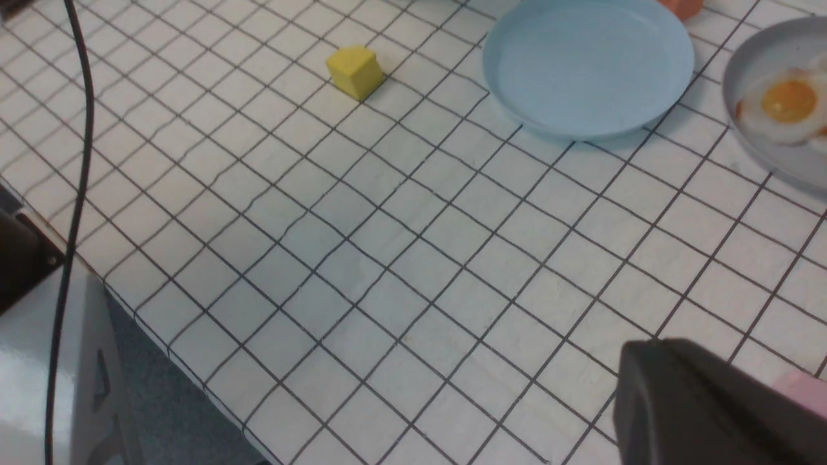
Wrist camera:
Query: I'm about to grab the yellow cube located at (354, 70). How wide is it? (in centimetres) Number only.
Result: 4.8
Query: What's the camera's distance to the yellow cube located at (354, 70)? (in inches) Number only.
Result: 21.6
